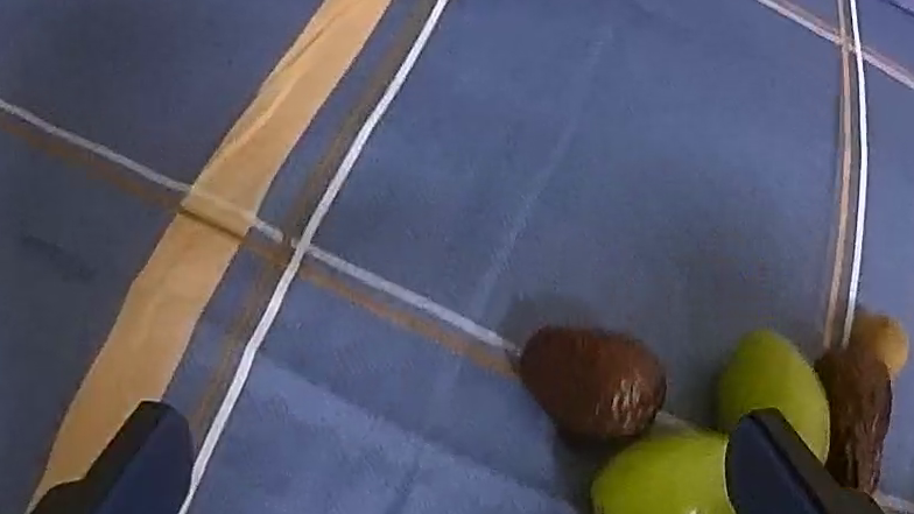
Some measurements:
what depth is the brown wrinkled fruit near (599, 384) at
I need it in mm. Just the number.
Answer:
196
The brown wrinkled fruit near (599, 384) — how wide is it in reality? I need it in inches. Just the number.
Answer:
1.7
